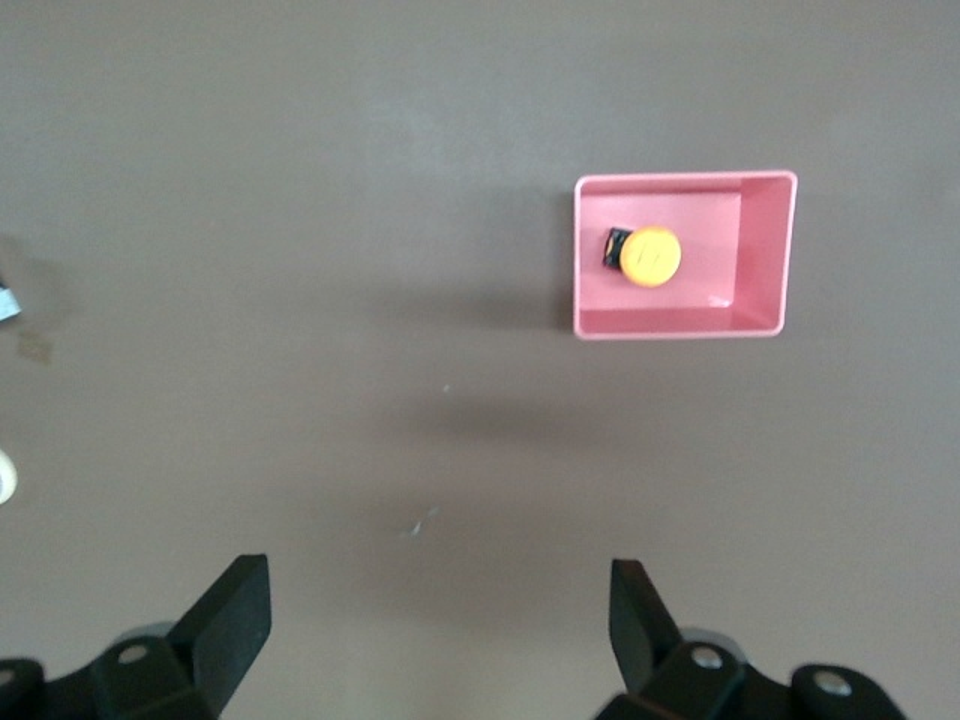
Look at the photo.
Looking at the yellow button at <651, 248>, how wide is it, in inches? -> Approximately 1.5 inches.
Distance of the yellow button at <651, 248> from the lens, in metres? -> Approximately 0.372 metres.
